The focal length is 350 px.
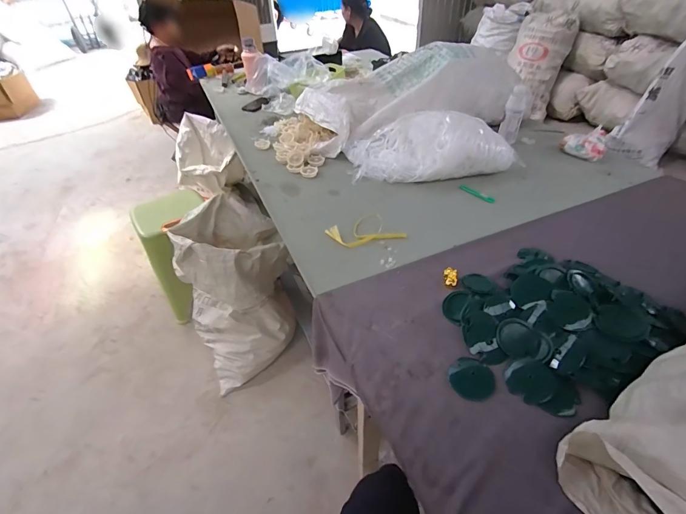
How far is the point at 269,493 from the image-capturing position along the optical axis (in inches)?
40.26

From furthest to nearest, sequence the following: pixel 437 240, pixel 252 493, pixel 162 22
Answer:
pixel 162 22 → pixel 252 493 → pixel 437 240

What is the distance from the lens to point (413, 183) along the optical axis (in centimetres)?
104.8

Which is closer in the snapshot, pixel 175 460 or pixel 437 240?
pixel 437 240

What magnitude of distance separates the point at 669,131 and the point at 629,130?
0.577 ft

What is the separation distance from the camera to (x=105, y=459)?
112.7 cm

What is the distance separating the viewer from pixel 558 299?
65.3cm

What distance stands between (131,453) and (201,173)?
1.141m

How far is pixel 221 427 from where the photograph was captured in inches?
45.73

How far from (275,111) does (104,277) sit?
44.05 inches

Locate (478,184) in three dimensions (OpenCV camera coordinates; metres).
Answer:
(0.394, -0.210, 1.015)

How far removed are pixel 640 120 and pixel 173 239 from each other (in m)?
2.481

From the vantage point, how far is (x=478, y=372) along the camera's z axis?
0.580 metres

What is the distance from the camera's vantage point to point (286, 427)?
1.131 meters

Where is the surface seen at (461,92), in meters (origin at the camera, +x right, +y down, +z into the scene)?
(0.421, -0.583, 1.239)

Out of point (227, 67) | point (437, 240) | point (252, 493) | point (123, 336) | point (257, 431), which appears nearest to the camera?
point (437, 240)

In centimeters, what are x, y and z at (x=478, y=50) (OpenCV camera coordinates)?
(48.1, -73.5, 124.6)

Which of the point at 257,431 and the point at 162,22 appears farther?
the point at 162,22

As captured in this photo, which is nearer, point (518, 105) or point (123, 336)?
point (518, 105)

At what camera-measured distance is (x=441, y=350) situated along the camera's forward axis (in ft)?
2.032

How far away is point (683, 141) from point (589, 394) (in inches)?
88.30

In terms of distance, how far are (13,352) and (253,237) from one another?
113.7 cm

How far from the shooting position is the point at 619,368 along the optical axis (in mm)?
545
